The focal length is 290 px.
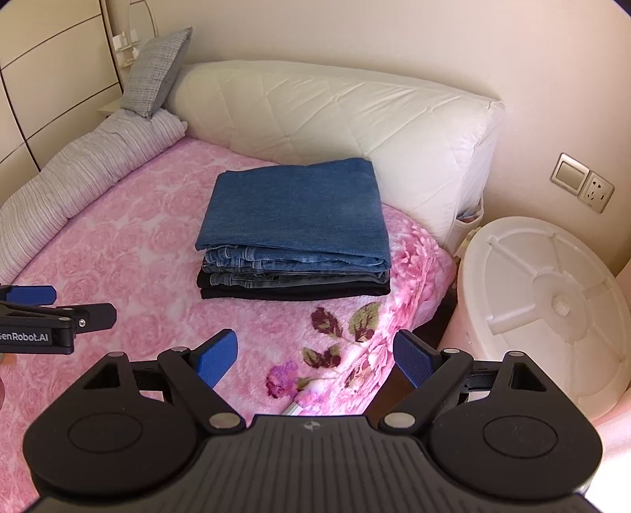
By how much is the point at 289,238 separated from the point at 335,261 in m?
0.08

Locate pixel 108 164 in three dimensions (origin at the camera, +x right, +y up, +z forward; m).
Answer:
(-0.725, 0.370, 0.813)

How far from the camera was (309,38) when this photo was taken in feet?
2.27

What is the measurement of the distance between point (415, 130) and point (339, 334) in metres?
0.43

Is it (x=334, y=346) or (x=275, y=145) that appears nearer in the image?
(x=334, y=346)

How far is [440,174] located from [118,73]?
2.19 m

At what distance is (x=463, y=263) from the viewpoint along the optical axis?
504mm

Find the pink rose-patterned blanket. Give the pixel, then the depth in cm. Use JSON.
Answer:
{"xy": [126, 245], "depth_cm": 67.4}

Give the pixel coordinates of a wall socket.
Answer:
(597, 192)

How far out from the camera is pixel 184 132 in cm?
96.6

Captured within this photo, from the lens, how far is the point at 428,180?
56.7 cm

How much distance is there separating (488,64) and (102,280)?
1072 millimetres

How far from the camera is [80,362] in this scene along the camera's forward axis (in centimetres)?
45.4

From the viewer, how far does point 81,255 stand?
0.68 meters

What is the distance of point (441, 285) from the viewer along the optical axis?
2.360 ft

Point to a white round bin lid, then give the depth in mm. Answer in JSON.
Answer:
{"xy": [544, 299], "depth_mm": 444}

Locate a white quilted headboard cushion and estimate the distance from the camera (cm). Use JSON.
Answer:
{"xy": [335, 118], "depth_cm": 61.4}

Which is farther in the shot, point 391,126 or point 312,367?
point 391,126

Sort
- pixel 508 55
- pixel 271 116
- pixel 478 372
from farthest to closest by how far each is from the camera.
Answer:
pixel 271 116
pixel 508 55
pixel 478 372

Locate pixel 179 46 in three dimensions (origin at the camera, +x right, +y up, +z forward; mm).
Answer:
(-516, 864, 809)

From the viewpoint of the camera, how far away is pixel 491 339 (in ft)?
1.33
